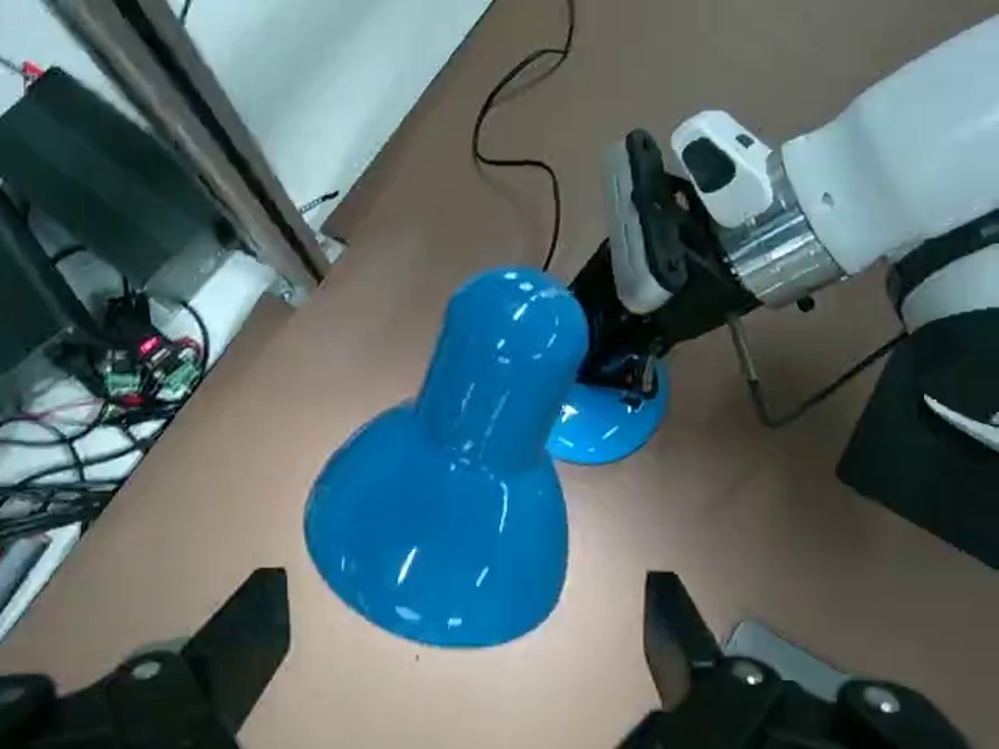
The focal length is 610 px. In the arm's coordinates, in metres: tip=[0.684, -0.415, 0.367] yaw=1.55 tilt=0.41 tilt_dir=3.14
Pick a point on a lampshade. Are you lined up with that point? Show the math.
Lampshade: pixel (461, 500)
Where the gripper would land: (482, 575)
Error right in the image ≈ -0.008 m
Error up in the image ≈ 0.025 m
Image right, in the arm's axes = (cos(yaw), sin(yaw)) = (cos(1.55), sin(1.55)) = (0.021, 1.000)
Image up, in the arm's axes = (-sin(yaw), cos(yaw)) = (-1.000, 0.021)
Move = error right × image right + error up × image up = -0.008 × (0.021, 1.000) + 0.025 × (-1.000, 0.021) = (-0.025, -0.007) m
Goal = tip + move = (0.684, -0.415) + (-0.025, -0.007) = (0.659, -0.422) m
Length of the move = √((-0.025)² + (-0.007)²) = 0.026 m
Lined up (within 0.02 m)? 0.026 ≥ 0.02, so no
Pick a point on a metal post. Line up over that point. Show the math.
Metal post: pixel (205, 141)
Where the gripper would land: (482, 575)
Error right in the image ≈ -0.175 m
Error up in the image ≈ 0.247 m
Image right, in the arm's axes = (cos(yaw), sin(yaw)) = (cos(1.55), sin(1.55)) = (0.021, 1.000)
Image up, in the arm's axes = (-sin(yaw), cos(yaw)) = (-1.000, 0.021)
Move = error right × image right + error up × image up = -0.175 × (0.021, 1.000) + 0.247 × (-1.000, 0.021) = (-0.251, -0.170) m
Goal = tip + move = (0.684, -0.415) + (-0.251, -0.170) = (0.433, -0.585) m
Length of the move = √((-0.251)² + (-0.170)²) = 0.303 m
Lined up to begin with (within 0.02 m)? 0.303 ≥ 0.02, so no
